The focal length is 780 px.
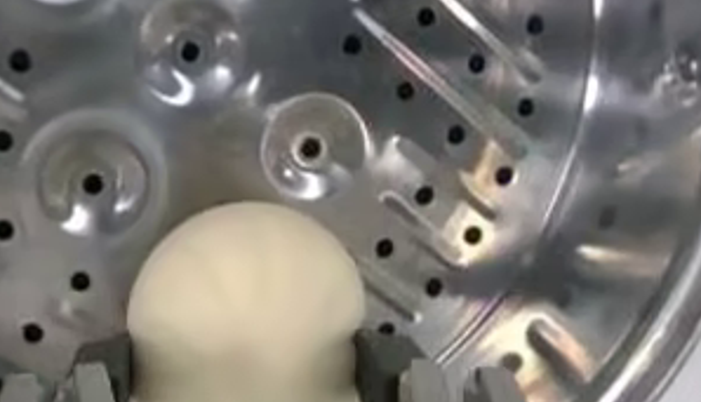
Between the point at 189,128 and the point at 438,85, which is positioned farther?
the point at 438,85

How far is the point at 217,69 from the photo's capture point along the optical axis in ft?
0.782

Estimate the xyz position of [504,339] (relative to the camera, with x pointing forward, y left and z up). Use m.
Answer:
(0.273, -0.050, -0.046)

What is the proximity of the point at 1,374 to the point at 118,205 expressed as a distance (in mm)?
68

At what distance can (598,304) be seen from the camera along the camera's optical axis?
250mm

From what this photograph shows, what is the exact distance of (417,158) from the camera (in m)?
0.265

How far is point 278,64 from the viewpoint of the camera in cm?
24.4

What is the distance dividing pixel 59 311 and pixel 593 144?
0.184m

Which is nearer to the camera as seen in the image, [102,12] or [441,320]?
[102,12]

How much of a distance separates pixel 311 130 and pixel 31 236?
0.312ft

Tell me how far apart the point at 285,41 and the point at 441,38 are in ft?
0.171

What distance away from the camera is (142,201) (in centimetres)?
23.9

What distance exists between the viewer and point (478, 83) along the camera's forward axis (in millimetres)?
267

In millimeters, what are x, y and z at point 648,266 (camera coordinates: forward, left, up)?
(243, -84, -19)

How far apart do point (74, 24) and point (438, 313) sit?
15.5 centimetres

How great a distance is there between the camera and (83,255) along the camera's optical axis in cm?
23.7

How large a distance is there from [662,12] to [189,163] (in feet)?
0.491

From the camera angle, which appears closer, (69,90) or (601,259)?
(69,90)

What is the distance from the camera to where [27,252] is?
23.1cm

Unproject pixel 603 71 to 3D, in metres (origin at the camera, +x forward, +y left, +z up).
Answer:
(0.273, -0.082, 0.043)

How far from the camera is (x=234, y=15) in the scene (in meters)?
0.237
